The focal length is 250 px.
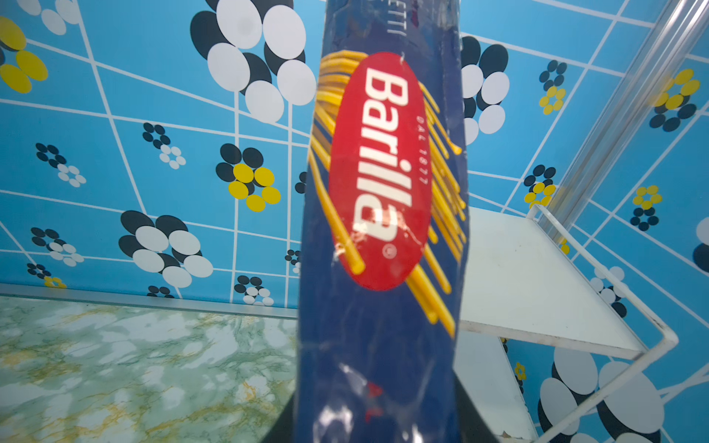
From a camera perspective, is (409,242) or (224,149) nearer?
(409,242)

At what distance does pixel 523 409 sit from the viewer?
319 mm

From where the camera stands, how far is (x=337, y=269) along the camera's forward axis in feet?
0.208

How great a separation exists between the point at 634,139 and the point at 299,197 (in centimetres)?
54.1

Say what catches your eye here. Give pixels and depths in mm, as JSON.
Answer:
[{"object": "pack", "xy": [383, 191], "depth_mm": 71}]

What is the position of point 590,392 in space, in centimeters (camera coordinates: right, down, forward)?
(34.5, 26.8, 39.6)

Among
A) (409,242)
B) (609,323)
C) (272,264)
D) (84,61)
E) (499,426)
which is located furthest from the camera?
(272,264)

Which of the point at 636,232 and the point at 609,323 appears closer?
the point at 609,323

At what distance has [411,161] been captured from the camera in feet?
0.252

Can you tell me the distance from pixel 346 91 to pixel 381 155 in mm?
28

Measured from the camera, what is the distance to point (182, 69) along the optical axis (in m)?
0.341

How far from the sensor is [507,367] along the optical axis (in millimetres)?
362

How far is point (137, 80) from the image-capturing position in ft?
1.131

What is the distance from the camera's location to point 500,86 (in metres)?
0.372

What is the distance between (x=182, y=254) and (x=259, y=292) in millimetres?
167

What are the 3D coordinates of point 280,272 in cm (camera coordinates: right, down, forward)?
(-20.4, 11.7, 53.4)

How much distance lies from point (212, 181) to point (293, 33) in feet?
0.860

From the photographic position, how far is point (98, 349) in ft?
1.381
